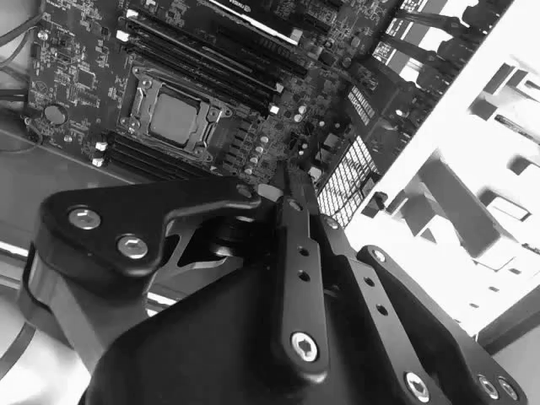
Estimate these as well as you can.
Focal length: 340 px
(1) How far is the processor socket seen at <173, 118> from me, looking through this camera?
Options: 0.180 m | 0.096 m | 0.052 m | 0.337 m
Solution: 0.337 m
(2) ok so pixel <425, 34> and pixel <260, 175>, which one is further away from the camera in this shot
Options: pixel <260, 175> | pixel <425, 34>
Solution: pixel <260, 175>
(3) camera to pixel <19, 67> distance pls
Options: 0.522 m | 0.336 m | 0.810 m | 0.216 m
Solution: 0.336 m
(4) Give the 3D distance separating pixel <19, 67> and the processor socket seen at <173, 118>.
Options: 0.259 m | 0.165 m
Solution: 0.165 m
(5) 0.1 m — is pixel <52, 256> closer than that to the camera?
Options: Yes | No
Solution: Yes
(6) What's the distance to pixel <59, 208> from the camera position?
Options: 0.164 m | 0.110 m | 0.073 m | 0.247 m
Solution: 0.073 m
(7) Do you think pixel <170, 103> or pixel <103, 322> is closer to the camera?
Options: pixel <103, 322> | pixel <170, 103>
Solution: pixel <103, 322>
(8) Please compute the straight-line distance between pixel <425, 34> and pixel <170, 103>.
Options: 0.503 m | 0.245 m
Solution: 0.245 m
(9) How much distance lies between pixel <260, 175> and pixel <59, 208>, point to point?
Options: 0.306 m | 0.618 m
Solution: 0.306 m
